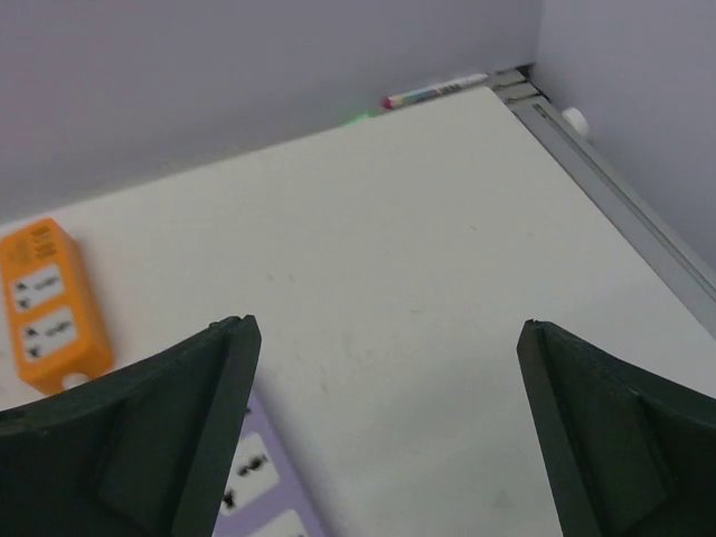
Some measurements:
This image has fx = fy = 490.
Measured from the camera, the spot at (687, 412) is 3 in away.
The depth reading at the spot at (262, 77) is 19 in.
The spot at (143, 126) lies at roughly 20 in from the camera.
